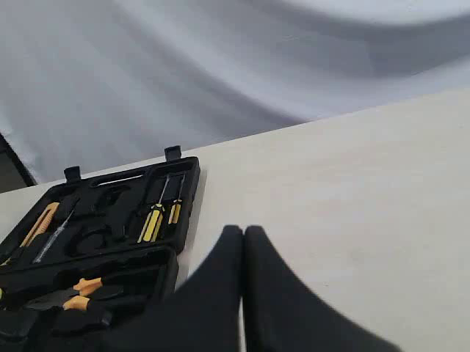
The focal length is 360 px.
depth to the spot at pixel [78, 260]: 0.440 meters
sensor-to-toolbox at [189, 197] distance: 0.519 meters
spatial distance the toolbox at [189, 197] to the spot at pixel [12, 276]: 0.236 meters
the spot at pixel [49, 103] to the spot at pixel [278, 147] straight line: 0.726 meters
